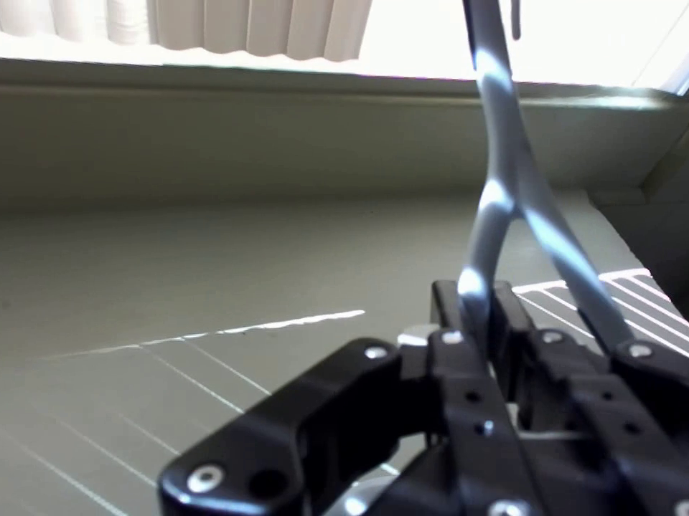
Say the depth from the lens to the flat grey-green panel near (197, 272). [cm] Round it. 31 cm
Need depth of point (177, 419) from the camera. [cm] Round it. 25 cm
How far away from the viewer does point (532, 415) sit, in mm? 125 mm
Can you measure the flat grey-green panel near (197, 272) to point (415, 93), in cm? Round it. 17 cm
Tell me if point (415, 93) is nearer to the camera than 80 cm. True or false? true
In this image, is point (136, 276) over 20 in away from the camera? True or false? false
